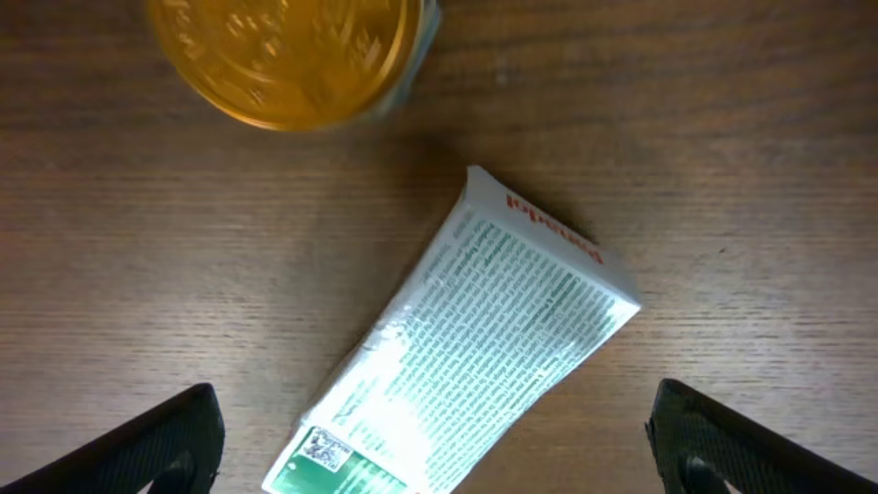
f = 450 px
Q1. how do i move the hand so it points straight at the gold lid, left/right and up/down
(in cm)
A1. Left by 2.2 cm, then up by 6.8 cm.

Q2. Estimate depth: the gold lid. (in cm)
A2. Roughly 6.8 cm.

